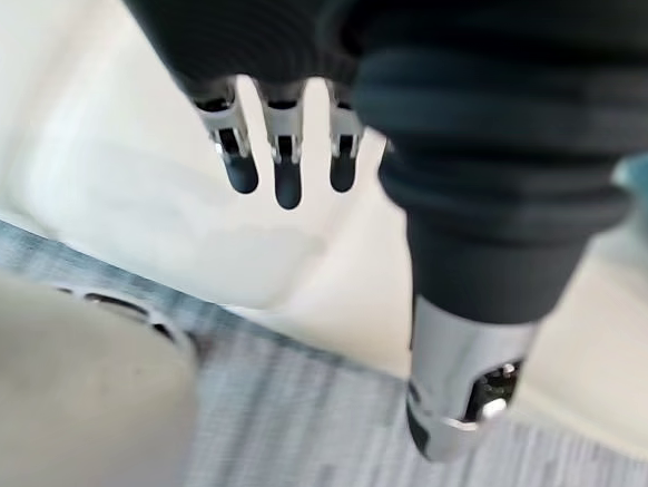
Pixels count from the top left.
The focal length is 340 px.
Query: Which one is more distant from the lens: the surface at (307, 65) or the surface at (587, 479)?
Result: the surface at (587, 479)
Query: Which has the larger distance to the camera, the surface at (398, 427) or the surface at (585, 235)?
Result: the surface at (398, 427)
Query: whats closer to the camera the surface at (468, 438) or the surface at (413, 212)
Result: the surface at (413, 212)
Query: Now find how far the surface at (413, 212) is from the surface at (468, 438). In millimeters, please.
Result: 61 mm
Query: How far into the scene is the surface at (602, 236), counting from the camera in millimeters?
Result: 281 mm
